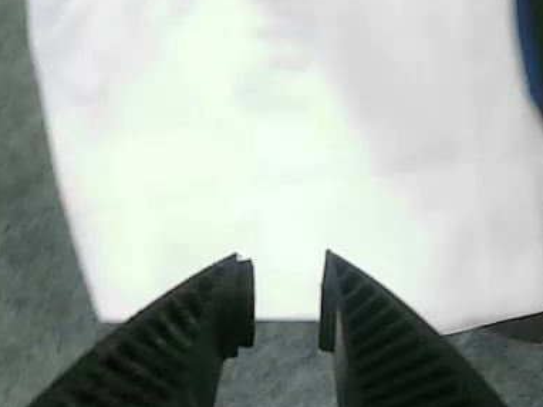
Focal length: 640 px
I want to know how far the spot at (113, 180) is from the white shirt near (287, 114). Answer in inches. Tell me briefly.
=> Roughly 3 inches.
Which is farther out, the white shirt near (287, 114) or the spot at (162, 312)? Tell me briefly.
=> Farther: the white shirt near (287, 114)
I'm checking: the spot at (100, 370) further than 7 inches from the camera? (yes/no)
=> no
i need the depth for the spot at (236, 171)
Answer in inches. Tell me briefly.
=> I'd estimate 10 inches.
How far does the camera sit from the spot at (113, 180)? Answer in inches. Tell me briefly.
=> Maybe 10 inches.
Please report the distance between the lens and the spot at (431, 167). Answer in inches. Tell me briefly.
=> The depth is 10 inches.
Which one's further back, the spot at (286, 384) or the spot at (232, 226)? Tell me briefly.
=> The spot at (286, 384) is deeper.
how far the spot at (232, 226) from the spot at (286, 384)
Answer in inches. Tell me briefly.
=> My estimate is 3 inches.
